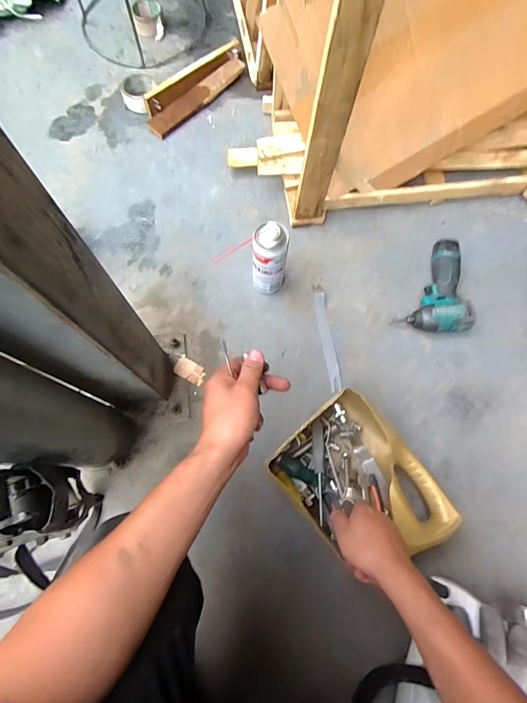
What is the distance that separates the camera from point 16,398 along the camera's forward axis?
13.74 inches

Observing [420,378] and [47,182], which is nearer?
[420,378]

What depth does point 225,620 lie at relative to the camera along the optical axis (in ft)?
1.93

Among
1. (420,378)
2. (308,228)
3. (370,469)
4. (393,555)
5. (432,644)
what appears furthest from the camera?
(308,228)

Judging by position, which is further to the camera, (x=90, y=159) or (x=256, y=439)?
(x=90, y=159)

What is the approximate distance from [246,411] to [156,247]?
0.58 m

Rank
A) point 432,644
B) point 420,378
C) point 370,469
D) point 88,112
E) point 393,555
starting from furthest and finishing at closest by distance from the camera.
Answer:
1. point 88,112
2. point 420,378
3. point 370,469
4. point 393,555
5. point 432,644

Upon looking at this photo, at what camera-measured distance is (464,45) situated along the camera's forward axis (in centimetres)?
70.2

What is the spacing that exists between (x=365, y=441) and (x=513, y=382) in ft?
1.05

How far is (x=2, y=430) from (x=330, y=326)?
1.888ft

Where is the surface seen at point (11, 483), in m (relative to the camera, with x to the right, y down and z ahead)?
(-0.290, 0.153, 0.414)

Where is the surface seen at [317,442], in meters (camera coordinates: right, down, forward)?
(0.097, 0.164, 0.644)

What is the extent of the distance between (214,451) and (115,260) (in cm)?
61.1

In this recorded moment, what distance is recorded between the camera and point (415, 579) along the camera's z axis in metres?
0.37

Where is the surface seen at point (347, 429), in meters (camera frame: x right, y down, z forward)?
(0.158, 0.147, 0.674)

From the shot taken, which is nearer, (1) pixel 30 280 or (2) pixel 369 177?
(1) pixel 30 280

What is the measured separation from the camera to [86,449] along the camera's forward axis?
0.51 metres

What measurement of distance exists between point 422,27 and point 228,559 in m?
1.03

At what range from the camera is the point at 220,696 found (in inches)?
21.64

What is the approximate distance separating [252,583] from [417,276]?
2.247 ft

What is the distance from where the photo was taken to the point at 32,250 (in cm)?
27.2

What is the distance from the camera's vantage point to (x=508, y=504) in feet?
2.16

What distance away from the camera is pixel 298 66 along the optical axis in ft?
2.24
